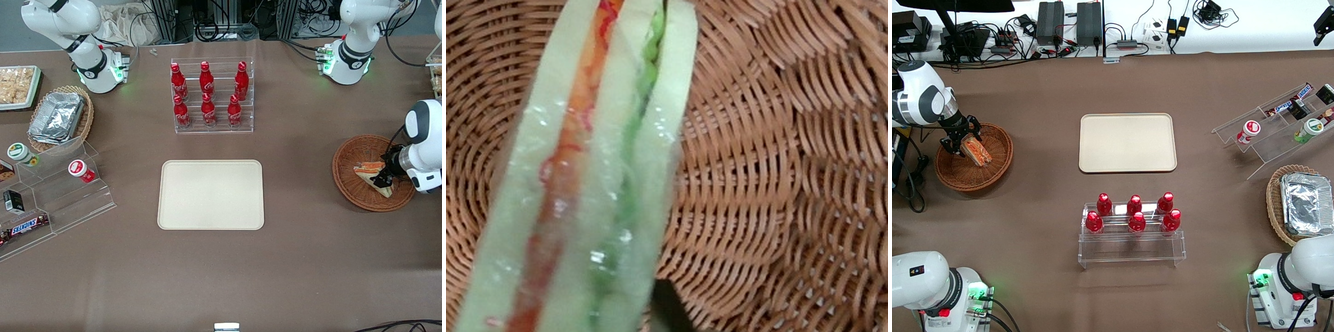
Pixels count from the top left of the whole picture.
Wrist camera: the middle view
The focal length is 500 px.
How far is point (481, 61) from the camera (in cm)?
21.5
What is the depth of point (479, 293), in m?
0.13
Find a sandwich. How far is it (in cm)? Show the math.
Location: (590, 206)
Opposite edges: (501, 179), (666, 223)
Size in the image = √((666 - 501)² + (223 - 179)²) = 171 px
True size ≈ 5.1 cm
Depth = focal length · true size / size in the image = 500 · 5.1 / 171 = 14.9 cm
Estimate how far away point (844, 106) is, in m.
0.18
